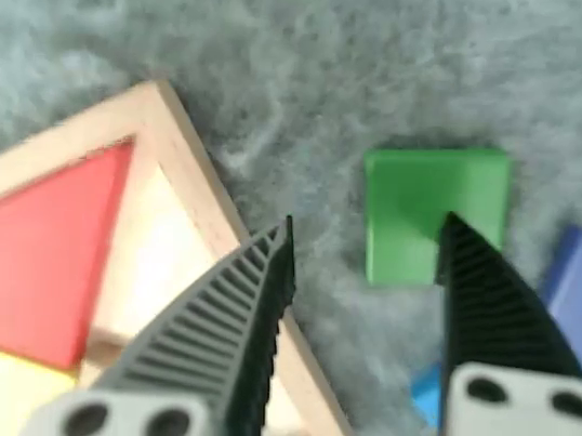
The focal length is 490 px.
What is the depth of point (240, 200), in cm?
13.2
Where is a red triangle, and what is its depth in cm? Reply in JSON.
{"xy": [56, 222], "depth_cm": 12.5}
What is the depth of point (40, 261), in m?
0.128
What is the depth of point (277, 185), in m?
0.131
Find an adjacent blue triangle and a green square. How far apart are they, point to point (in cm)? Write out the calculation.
Adjacent blue triangle: at (580, 298), depth ≈ 12.7 cm
Green square: at (417, 186), depth ≈ 12.2 cm
Gap in the image plane ≈ 5.2 cm
Depth gap = 12.7 - 12.2 = 0.5 cm
Total distance = sqrt(gap in the image plane^2 + depth gap^2) = sqrt(5.2^2 + 0.5^2) = 5.2 cm
